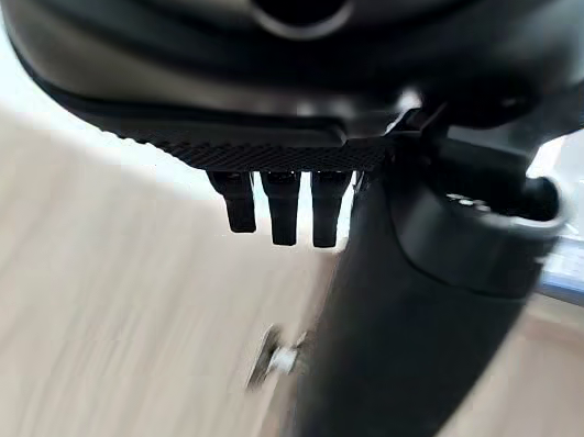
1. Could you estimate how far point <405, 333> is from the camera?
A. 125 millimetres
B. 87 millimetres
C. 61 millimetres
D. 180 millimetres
C.
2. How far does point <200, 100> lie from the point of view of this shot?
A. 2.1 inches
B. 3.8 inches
A.
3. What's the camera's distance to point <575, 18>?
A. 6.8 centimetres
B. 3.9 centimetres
B.
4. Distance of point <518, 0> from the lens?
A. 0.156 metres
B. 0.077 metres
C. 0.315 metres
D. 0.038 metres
D.
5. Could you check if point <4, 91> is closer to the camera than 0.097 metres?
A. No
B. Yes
A.
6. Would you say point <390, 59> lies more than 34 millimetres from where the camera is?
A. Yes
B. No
A.
